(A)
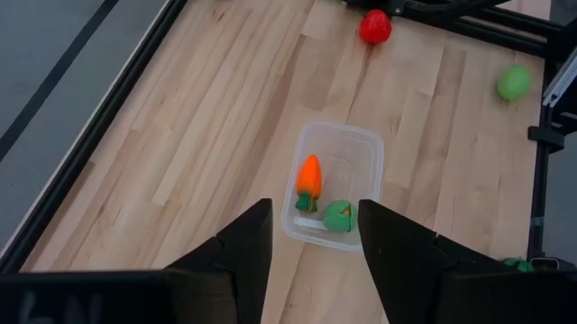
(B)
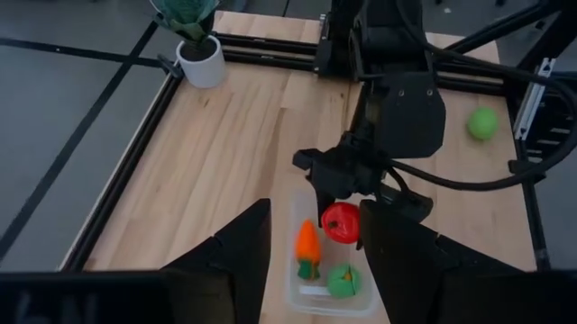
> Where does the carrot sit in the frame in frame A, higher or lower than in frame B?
higher
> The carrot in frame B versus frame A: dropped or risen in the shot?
dropped
